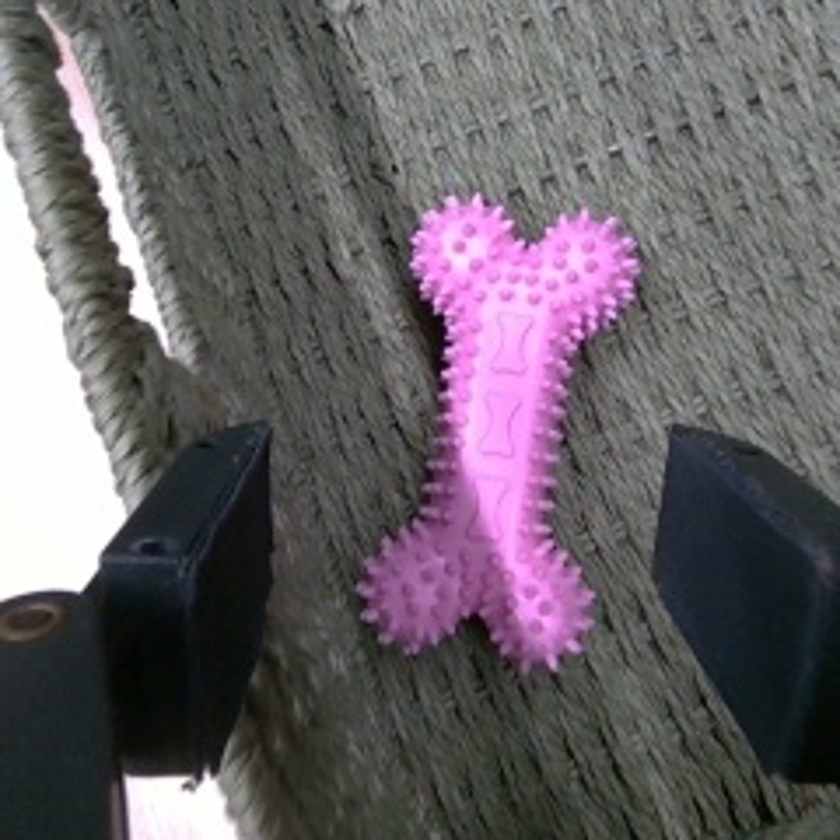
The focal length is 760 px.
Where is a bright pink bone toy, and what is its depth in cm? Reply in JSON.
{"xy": [509, 460], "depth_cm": 18.6}
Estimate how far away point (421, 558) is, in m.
0.18
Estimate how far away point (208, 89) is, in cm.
23.3
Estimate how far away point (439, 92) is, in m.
0.23
